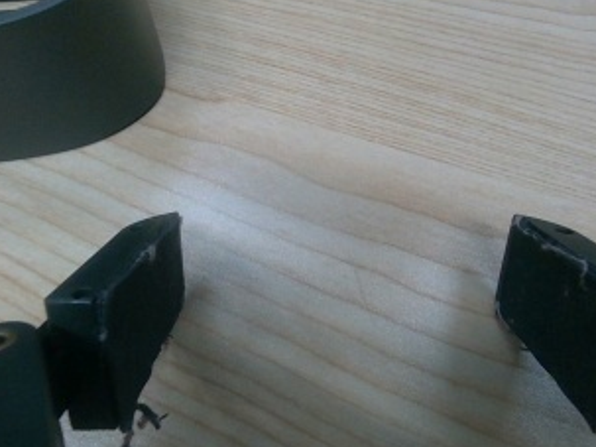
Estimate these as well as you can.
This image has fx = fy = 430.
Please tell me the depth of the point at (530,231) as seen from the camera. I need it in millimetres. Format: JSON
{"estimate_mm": 92}
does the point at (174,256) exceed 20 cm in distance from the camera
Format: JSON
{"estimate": false}
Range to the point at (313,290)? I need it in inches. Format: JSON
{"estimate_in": 6}
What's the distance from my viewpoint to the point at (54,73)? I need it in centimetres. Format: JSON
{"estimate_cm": 14}
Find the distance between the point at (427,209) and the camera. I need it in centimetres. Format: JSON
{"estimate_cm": 15}
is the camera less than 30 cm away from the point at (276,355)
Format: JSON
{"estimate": true}
